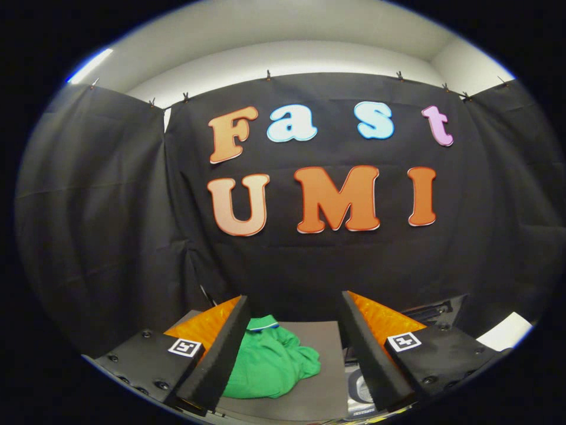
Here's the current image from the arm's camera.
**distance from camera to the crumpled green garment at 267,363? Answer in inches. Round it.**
9in

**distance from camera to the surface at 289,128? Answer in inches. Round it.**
34in

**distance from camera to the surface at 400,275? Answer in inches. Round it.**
31in

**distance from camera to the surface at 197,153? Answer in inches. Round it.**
38in

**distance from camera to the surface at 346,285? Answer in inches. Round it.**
34in

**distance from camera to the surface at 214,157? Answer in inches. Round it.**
37in

